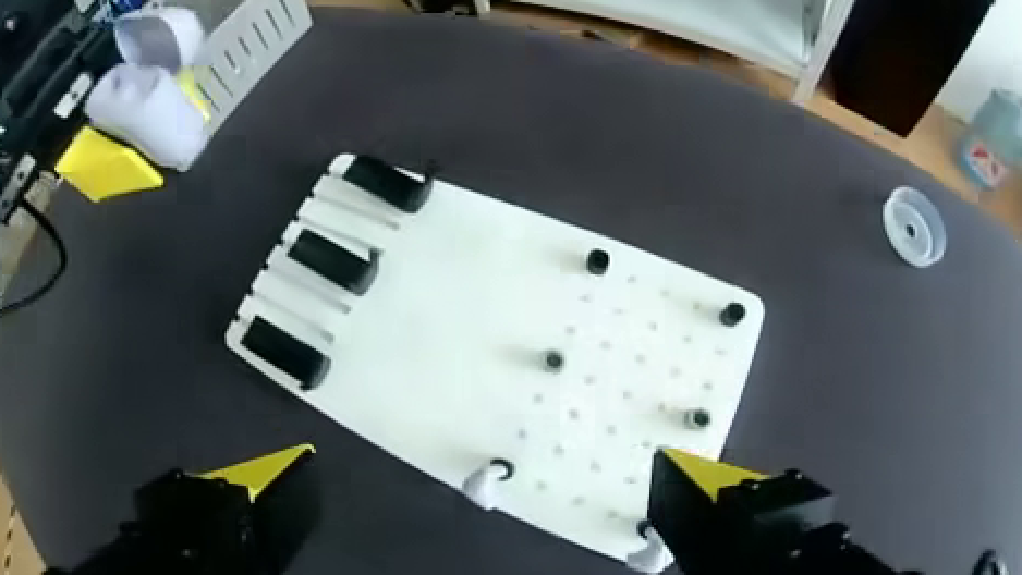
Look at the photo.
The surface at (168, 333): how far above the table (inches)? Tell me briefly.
Its height is 0.0 inches.
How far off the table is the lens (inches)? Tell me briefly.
It's 9.5 inches up.
